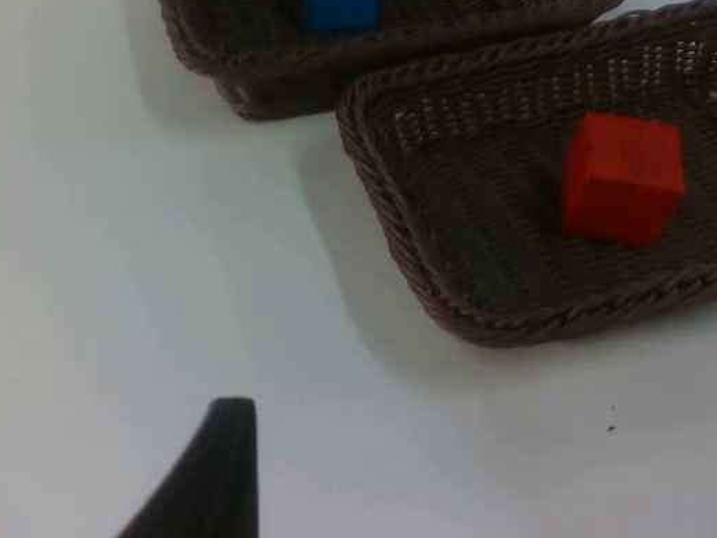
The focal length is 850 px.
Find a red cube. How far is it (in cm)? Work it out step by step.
Location: (623, 172)
Opposite edges: (615, 242), (633, 118)
Span in the image = √((633 − 615)² + (242 − 118)²) = 125 px
Actual span ≈ 6.7 cm
Distance = focal length × actual span / span in the image = 850 × 6.7 / 125 = 45.6 cm
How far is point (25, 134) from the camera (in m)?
0.56
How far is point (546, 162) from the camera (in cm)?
51.6
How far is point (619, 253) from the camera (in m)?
0.47
